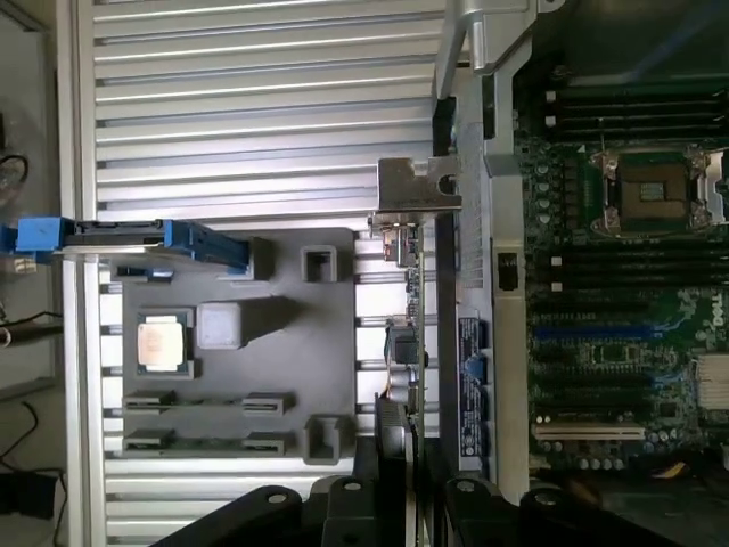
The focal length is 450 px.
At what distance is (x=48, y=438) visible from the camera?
1.321 meters

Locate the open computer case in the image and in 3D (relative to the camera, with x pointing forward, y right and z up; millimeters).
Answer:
(501, 286), at (232, 72, -4)

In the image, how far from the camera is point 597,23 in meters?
0.279

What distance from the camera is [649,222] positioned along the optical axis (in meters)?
0.369

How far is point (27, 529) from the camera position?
4.262 ft

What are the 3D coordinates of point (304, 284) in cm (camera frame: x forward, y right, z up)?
(40.9, -5.4, -0.5)

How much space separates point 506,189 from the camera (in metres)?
0.232

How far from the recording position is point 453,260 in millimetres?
385

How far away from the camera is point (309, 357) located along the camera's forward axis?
407mm

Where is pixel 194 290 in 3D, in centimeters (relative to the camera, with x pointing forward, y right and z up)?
(41.6, -15.7, -1.0)

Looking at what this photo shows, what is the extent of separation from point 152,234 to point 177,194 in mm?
178

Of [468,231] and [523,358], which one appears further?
[468,231]

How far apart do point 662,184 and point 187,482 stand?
497 millimetres

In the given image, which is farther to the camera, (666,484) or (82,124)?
(82,124)

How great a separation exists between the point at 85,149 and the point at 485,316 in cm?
41.1

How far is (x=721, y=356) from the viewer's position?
359 millimetres

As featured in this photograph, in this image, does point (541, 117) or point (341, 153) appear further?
point (341, 153)

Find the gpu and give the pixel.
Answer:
[412,307]

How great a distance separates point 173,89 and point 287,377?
0.970 feet
